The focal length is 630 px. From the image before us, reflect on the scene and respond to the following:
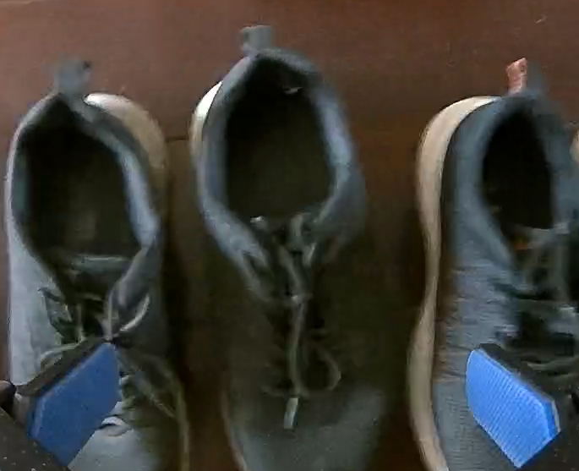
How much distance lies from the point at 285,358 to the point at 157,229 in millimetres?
89

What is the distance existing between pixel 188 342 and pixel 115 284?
0.071 m

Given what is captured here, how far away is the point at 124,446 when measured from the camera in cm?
29.2

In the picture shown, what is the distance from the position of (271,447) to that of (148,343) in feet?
0.275

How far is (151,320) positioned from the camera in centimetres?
29.9

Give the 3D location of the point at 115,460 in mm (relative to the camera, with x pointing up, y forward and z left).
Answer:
(-112, 291, 86)

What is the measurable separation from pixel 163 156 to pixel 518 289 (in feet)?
0.686

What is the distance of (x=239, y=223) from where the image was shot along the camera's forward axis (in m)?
0.293

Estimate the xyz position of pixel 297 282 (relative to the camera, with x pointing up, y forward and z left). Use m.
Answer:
(-0.022, 0.301, -0.004)

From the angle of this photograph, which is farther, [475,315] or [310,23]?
[310,23]

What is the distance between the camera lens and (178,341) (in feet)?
1.152

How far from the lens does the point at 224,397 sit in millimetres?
335

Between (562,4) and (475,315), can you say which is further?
(562,4)

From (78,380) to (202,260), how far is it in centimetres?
24.4

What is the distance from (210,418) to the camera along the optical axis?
343 mm

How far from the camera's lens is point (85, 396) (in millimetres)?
119

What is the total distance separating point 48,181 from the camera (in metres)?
0.317

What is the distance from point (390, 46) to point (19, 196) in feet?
0.804

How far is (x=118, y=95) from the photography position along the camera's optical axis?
14.70 inches

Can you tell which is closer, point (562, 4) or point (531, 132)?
point (531, 132)

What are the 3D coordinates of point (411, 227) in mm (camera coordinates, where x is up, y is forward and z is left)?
(5, 372, -72)
